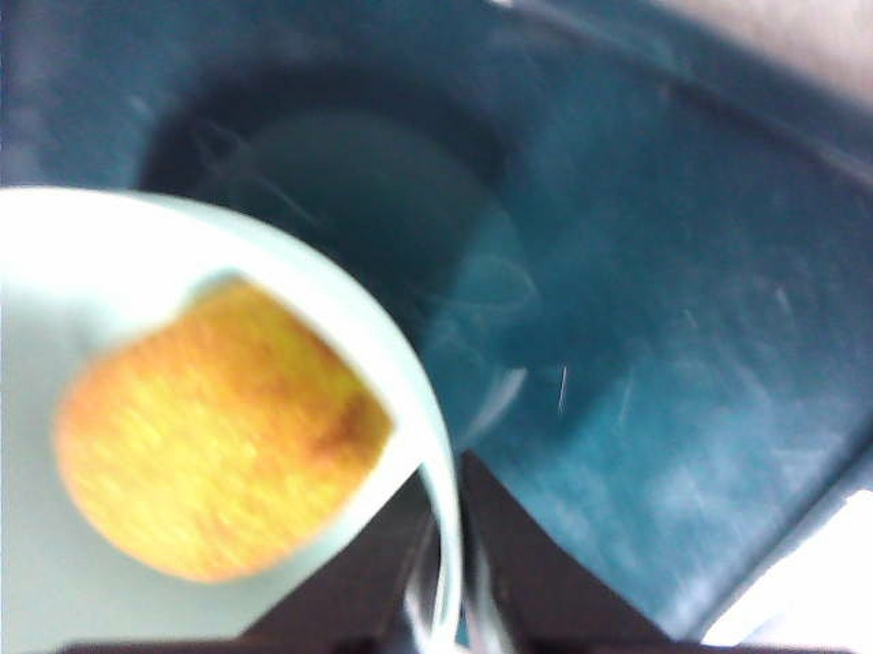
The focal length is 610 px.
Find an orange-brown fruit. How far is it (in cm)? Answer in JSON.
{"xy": [218, 429], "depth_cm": 10.9}
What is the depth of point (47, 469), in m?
0.140
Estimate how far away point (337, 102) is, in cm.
12.8
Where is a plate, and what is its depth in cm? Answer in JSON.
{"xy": [82, 279], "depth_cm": 12.9}
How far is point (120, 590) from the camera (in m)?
0.144
